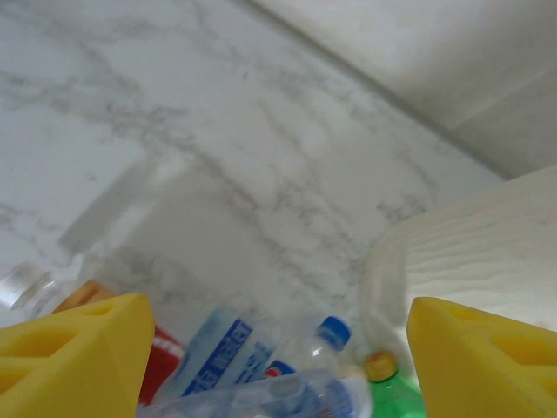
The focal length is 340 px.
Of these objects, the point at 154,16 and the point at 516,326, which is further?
the point at 154,16

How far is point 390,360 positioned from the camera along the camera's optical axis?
33.9 centimetres

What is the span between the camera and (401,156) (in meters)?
0.49

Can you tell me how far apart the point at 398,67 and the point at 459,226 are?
0.29m

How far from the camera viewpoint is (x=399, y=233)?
38.9 centimetres

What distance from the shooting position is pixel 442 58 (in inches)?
17.96

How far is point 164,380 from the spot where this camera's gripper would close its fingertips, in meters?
0.19

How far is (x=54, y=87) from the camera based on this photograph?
307 mm

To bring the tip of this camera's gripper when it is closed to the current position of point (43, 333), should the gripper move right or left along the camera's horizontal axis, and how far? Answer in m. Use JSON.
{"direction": "left", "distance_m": 0.050}

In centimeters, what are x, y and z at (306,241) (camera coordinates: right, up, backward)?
(3.3, -3.8, -38.3)

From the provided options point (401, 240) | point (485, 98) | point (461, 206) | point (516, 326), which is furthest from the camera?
point (485, 98)

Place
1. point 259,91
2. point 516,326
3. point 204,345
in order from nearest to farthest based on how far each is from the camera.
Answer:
1. point 516,326
2. point 204,345
3. point 259,91

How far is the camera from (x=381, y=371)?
33.4cm

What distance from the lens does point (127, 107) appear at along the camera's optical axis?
33.2cm

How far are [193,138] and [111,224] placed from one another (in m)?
0.12

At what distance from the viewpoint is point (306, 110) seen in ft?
1.41

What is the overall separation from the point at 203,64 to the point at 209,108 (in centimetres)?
5.5

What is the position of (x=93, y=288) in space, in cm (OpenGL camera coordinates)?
(-13.2, -5.8, -24.2)

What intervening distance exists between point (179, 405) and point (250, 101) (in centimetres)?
31.0

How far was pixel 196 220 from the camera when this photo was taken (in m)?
0.33

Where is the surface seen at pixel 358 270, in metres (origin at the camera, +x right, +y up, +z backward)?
(0.096, -0.074, -0.403)

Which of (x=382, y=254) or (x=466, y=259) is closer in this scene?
(x=466, y=259)

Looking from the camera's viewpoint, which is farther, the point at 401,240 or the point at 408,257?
the point at 401,240

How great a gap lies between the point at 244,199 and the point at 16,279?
20.3 centimetres

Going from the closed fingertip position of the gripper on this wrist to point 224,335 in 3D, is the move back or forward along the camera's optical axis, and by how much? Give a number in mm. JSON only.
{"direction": "forward", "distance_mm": 169}

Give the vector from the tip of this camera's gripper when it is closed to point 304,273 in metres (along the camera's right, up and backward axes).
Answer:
(0.028, -0.042, -0.276)

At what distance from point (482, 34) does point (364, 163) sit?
208mm
